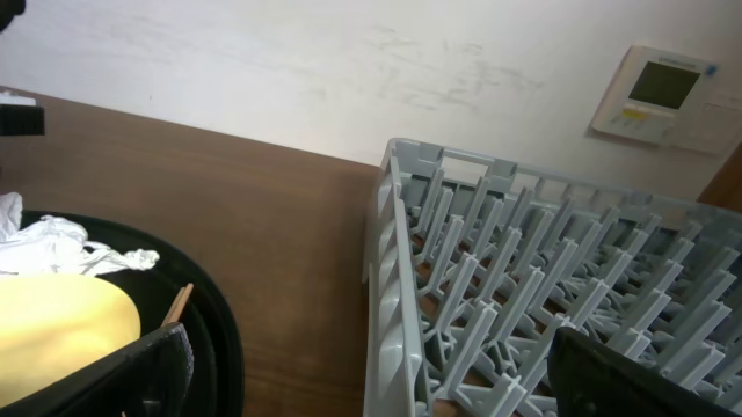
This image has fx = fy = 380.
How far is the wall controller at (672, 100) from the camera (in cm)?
54.3
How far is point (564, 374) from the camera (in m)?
0.09
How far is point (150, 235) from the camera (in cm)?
32.7
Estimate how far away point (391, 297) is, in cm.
23.3
